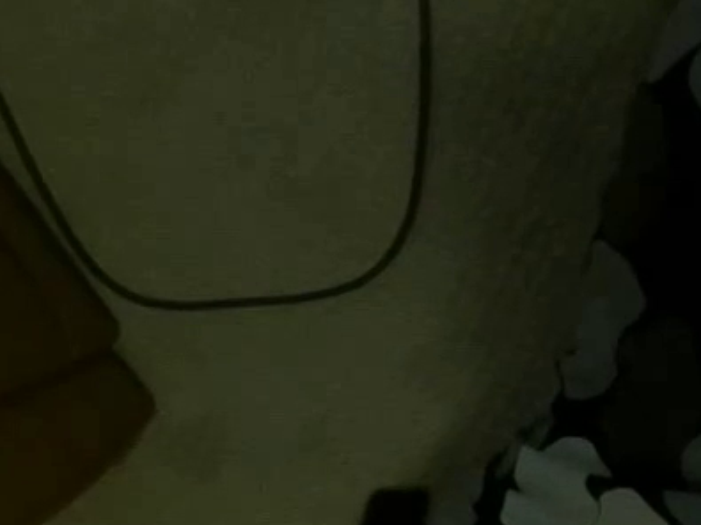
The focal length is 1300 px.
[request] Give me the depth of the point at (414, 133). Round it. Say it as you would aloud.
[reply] four feet
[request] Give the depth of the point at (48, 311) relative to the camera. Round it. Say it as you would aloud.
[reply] four feet
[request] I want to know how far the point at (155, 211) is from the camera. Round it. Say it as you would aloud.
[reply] five feet
